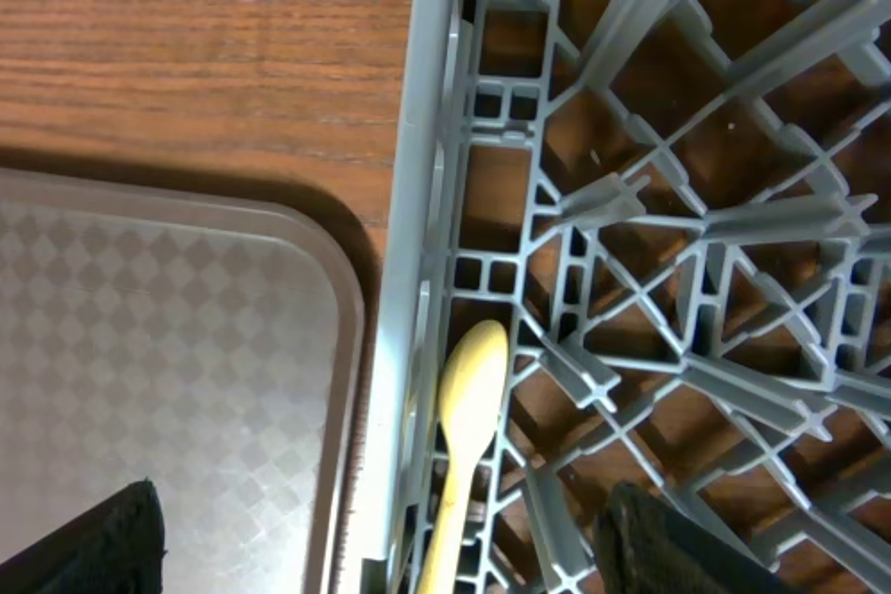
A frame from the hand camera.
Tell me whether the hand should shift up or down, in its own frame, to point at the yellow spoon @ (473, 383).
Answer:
down
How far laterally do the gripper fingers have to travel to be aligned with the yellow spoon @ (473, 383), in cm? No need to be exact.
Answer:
4 right
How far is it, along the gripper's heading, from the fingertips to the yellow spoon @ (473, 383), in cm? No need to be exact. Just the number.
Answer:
11
